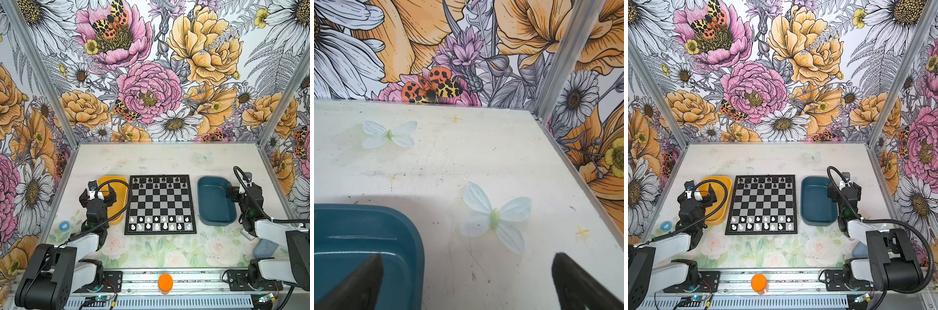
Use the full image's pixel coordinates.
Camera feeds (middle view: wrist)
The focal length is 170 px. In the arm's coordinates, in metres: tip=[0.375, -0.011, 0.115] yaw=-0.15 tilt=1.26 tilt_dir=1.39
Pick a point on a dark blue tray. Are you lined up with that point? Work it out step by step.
Dark blue tray: pixel (332, 212)
Spot straight below the gripper: (453, 303)
Offset right in the image: about -0.114 m
Offset up in the image: about 0.050 m
Image right, in the arm's axes = (cos(yaw), sin(yaw)) = (cos(-0.15), sin(-0.15)) = (0.989, -0.149)
Image up, in the arm's axes = (-sin(yaw), cos(yaw)) = (0.149, 0.989)
Move = offset right * image right + offset up * image up = -0.114 * (0.989, -0.149) + 0.050 * (0.149, 0.989) = (-0.105, 0.066) m
New position = tip + move = (0.375, -0.011) + (-0.105, 0.066) = (0.270, 0.055) m
Distance to move = sqrt((-0.105)^2 + 0.066^2) = 0.124 m
Lined up (within 0.02 m)? 0.124 >= 0.02, so no
